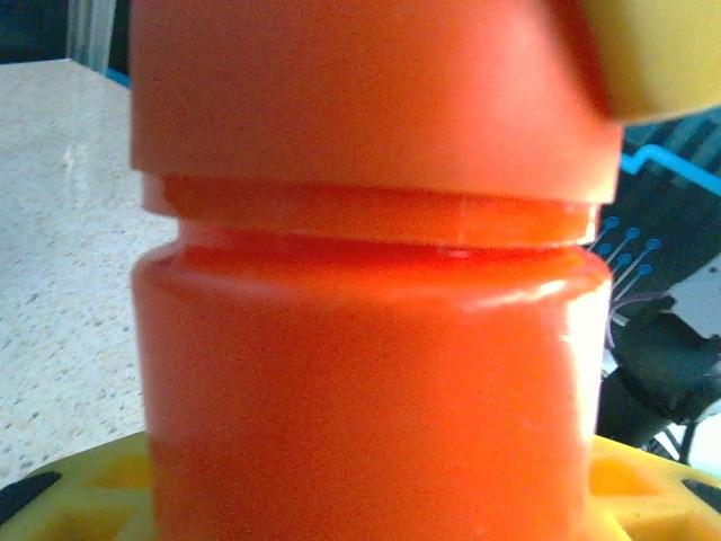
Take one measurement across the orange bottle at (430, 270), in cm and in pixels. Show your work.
True size ≈ 5.6 cm
Edge pixels: (135, 270), (605, 270)
Size in the image = 605 - 135 = 470 px
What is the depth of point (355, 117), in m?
0.041
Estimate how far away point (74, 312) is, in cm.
29.3
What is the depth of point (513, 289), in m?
0.045
